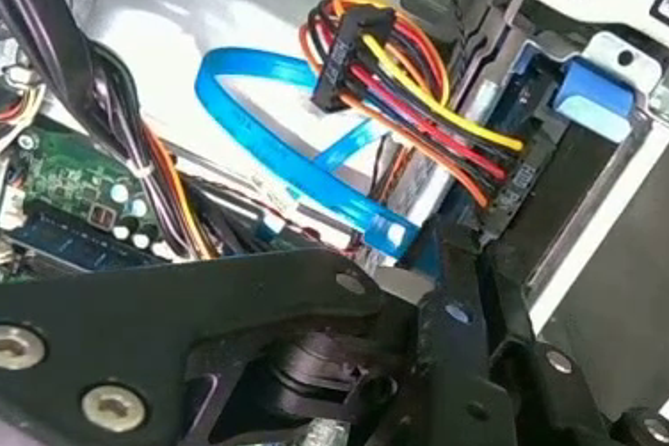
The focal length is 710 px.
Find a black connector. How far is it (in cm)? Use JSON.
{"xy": [372, 20], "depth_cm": 15.3}
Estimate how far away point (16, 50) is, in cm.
25.7
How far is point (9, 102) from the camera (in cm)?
26.8
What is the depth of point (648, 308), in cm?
24.8
